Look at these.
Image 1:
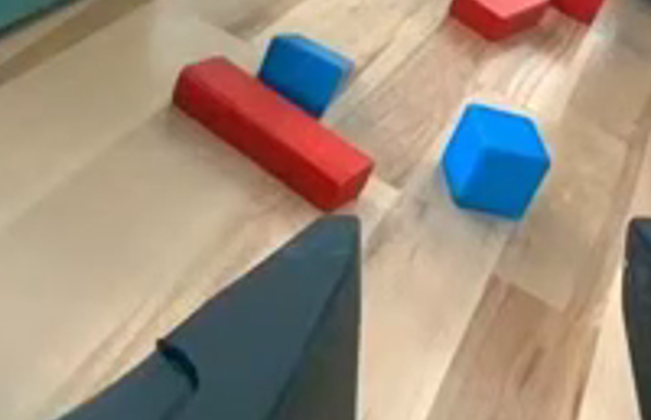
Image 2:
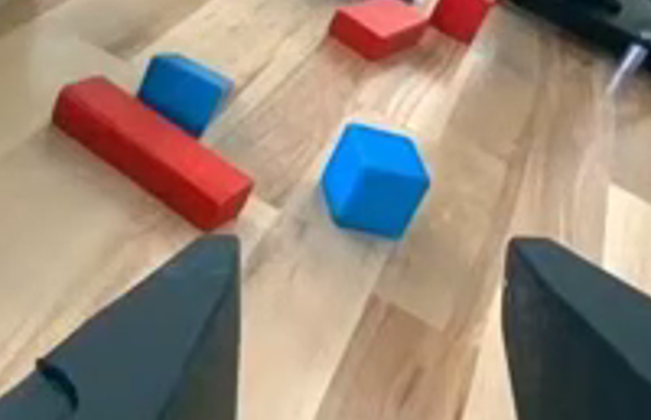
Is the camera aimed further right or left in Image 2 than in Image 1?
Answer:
right
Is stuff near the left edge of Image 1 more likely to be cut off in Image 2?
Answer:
yes
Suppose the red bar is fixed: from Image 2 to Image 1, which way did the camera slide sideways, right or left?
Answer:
left
